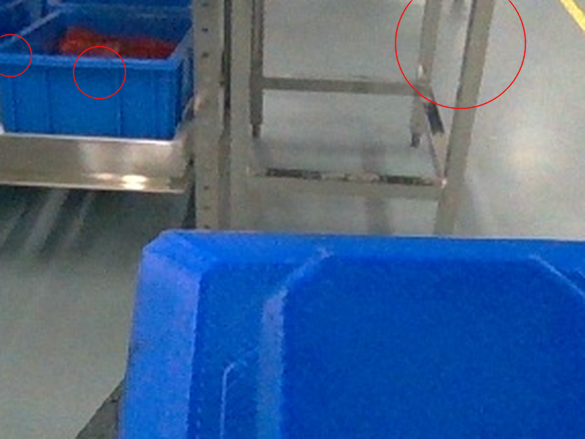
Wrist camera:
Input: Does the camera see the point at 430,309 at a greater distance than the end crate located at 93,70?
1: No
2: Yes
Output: 1: No
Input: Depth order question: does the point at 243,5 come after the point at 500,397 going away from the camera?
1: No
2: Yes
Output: 2: Yes
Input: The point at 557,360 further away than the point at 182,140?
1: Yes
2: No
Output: 2: No
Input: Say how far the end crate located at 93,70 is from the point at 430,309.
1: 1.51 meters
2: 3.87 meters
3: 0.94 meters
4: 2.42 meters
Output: 1: 1.51 meters
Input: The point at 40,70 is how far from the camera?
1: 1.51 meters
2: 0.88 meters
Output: 1: 1.51 meters
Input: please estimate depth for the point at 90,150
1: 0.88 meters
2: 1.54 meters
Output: 2: 1.54 meters
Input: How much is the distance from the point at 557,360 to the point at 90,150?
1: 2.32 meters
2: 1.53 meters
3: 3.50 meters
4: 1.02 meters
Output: 2: 1.53 meters
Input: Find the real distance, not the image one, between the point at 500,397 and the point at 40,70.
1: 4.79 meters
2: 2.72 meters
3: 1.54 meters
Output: 3: 1.54 meters
